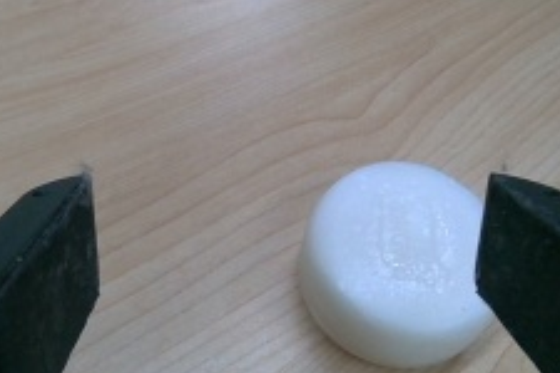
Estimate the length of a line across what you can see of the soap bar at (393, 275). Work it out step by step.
Real span ≈ 6.6 cm
Edge pixels: (383, 162), (401, 365)
Span in pixels = sqrt((401 - 383)^2 + (365 - 162)^2) = 204 px
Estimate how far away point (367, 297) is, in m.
0.159
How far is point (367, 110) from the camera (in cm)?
24.7
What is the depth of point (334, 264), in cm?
16.5
